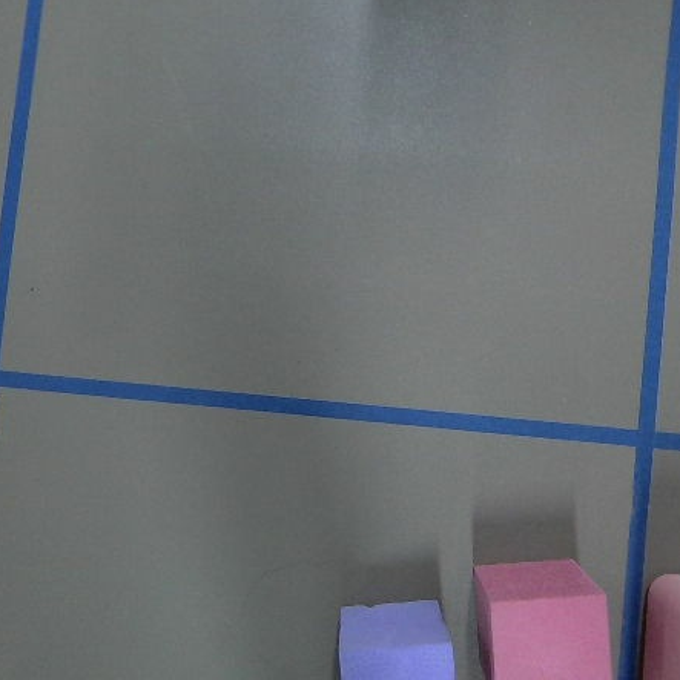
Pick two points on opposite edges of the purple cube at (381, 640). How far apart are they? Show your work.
Real size ~ 6.0 cm
Edge pixels: (338, 640), (450, 640)
Apparent size = 450 - 338 = 112 px
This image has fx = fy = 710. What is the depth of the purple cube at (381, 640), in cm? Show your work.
Depth = focal length * real size / apparent size = 710 * 6.0 / 112 = 38.0 cm
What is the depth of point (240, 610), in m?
0.430
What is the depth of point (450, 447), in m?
0.428
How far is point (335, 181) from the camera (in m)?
0.437
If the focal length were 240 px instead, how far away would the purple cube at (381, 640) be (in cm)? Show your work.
Depth = focal length * real size / apparent size = 240 * 6.0 / 112 = 12.9 cm
